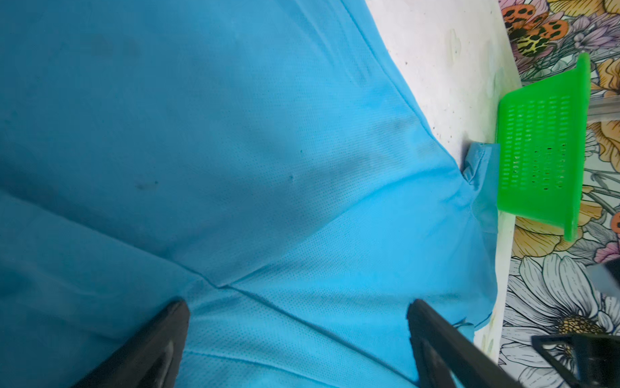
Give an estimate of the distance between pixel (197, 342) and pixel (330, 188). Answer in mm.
98
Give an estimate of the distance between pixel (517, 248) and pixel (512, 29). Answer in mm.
510
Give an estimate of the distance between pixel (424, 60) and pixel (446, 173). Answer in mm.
111
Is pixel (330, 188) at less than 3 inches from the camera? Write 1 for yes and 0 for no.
0
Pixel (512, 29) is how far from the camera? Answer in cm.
46.0
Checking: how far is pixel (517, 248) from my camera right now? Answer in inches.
25.8
